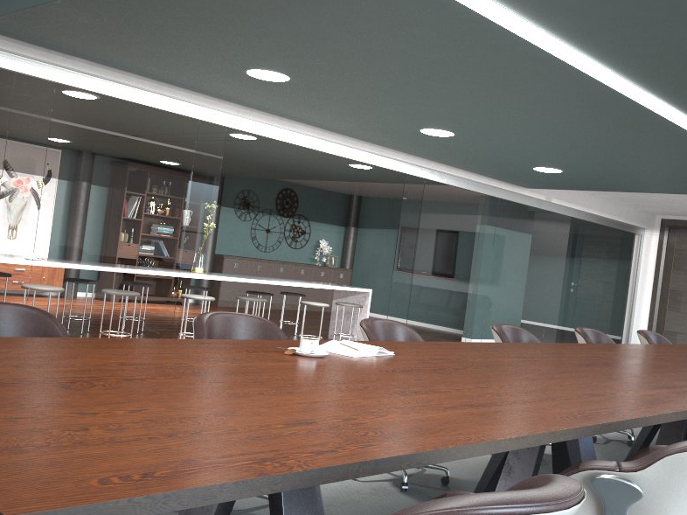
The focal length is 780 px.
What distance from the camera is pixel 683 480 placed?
1.79 meters

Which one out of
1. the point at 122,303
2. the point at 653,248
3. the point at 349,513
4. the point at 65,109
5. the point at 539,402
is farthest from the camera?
the point at 653,248

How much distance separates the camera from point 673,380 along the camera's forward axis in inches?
132

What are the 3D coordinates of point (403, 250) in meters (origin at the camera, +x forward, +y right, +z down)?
(7.14, 0.55, -0.06)

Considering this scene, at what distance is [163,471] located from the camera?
1.20 metres

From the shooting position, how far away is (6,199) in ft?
15.0

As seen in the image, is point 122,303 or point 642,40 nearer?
point 642,40

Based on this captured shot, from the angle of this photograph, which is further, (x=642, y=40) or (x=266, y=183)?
(x=266, y=183)

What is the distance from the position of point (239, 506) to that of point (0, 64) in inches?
114

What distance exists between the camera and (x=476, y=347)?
374 centimetres

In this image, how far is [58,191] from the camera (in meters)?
4.79

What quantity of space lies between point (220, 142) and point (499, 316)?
4050 mm

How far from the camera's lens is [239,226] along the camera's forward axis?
515 inches

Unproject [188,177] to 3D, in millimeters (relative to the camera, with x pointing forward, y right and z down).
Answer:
(5429, -1075, -553)

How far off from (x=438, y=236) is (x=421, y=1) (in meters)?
4.74

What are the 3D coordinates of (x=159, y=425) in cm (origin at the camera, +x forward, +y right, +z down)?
(148, -35, 32)

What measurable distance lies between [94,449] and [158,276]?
416cm

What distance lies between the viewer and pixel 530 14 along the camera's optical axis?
111 inches

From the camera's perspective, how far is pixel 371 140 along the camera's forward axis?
20.9 ft

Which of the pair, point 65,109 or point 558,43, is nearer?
point 558,43

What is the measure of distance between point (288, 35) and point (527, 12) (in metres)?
1.19

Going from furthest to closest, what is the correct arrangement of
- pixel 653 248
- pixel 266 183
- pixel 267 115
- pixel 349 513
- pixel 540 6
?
pixel 266 183 → pixel 653 248 → pixel 267 115 → pixel 349 513 → pixel 540 6

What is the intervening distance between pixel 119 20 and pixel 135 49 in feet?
1.82
